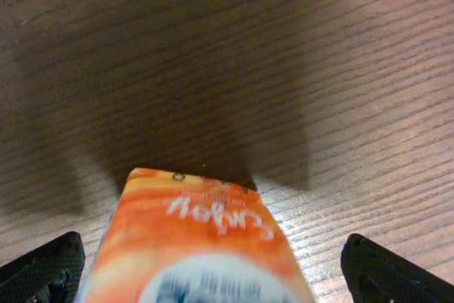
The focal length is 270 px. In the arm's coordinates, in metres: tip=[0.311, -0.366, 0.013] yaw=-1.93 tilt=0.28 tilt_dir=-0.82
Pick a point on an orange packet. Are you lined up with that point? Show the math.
Orange packet: at (195, 247)
Where the gripper would land: (203, 224)
Offset right in the image ≈ -0.005 m
Offset up in the image ≈ 0.014 m (measured parallel to the ground, though from here the point appears below the landing spot)
Image right, in the arm's axes = (cos(yaw), sin(yaw)) = (cos(-1.93), sin(-1.93)) = (-0.352, -0.936)
Image up, in the arm's axes = (-sin(yaw), cos(yaw)) = (0.936, -0.352)
Move = offset right * image right + offset up * image up = -0.005 * (-0.352, -0.936) + 0.014 * (0.936, -0.352) = (0.015, 0.000) m
New position = tip + move = (0.311, -0.366) + (0.015, 0.000) = (0.326, -0.366) m
Distance to move = sqrt(0.015^2 + 0.000^2) = 0.015 m
Lined up (within 0.02 m)? 0.015 < 0.02, so yes
